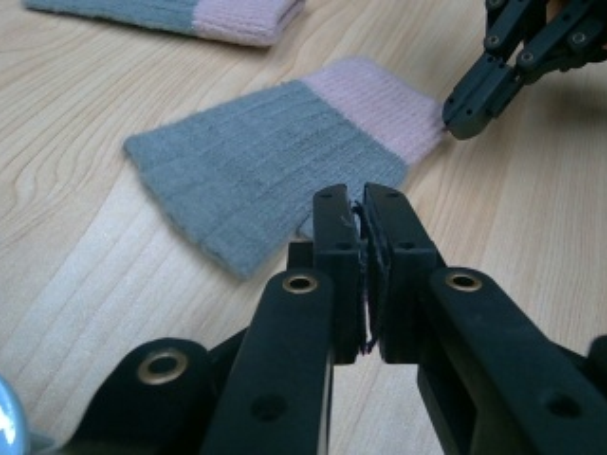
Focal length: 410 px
Query: Tell me the distance from the viewpoint to point [109, 36].
a: 13 cm b: 24 cm
Result: b
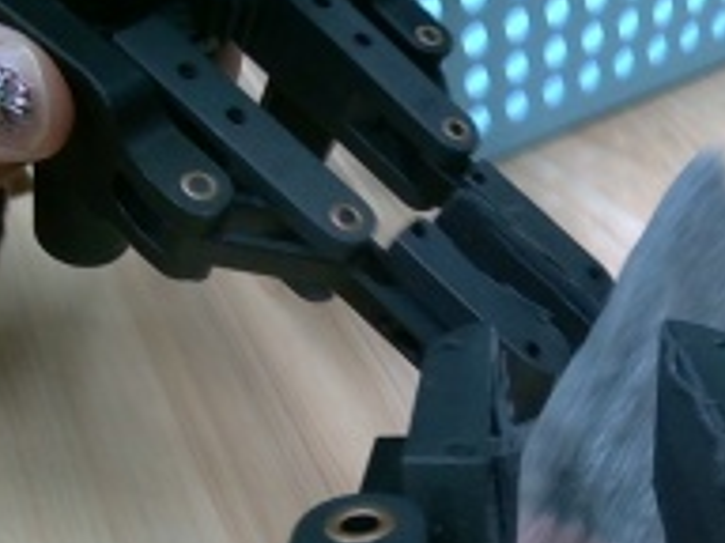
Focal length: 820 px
Query: Tell me the distance from the viewpoint to point [232, 73].
a: 9 cm b: 2 cm c: 4 cm d: 18 cm
Result: d
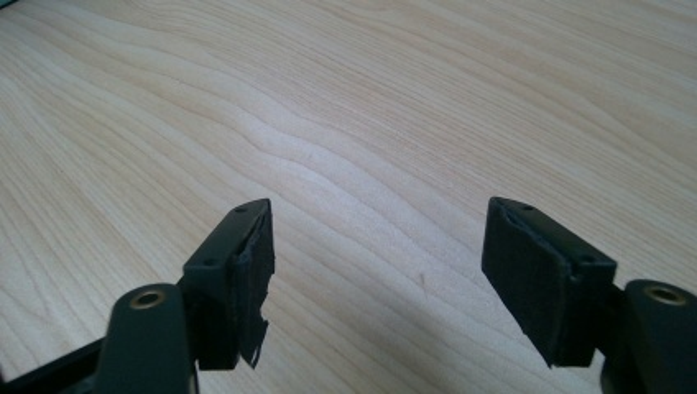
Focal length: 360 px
Query: Tell me the distance from the viewpoint to point [365, 194].
a: 31 cm b: 16 cm
Result: b
